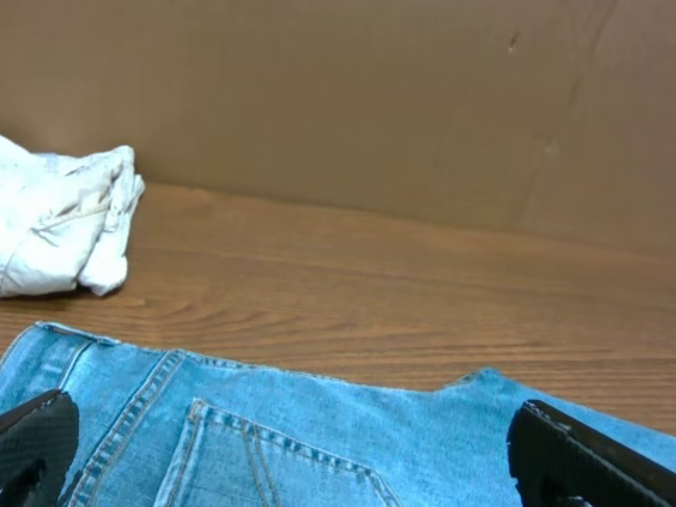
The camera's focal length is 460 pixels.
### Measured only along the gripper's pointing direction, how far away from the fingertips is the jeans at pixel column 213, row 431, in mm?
About 127 mm, forward only.

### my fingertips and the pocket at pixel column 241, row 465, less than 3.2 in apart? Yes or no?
No.

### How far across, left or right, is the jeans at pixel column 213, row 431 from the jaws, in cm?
5.1 cm left to line up with the jeans at pixel column 213, row 431.

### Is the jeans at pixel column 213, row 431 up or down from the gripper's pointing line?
For pointing at the jeans at pixel column 213, row 431, the required vertical shift in the gripper frame is down.

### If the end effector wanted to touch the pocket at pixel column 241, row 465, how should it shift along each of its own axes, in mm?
The TCP reaches the pocket at pixel column 241, row 465 after a tool-frame translation of 32 mm left, 145 mm down and 106 mm forward.

